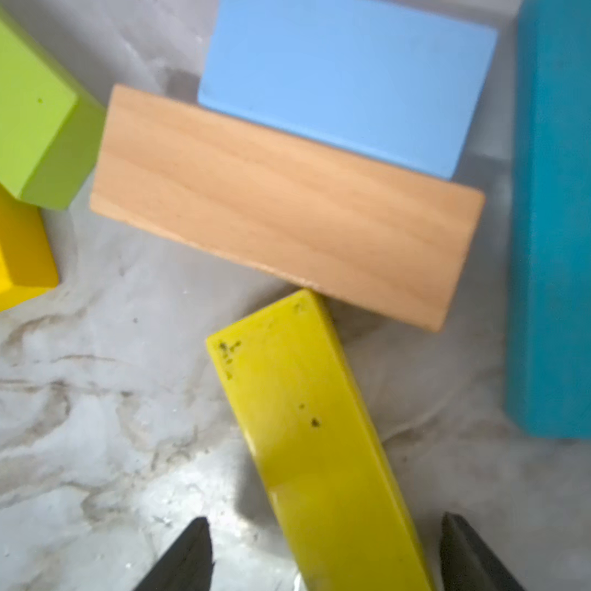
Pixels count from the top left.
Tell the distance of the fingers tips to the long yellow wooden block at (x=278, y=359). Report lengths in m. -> 0.05
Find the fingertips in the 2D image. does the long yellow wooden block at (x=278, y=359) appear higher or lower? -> higher
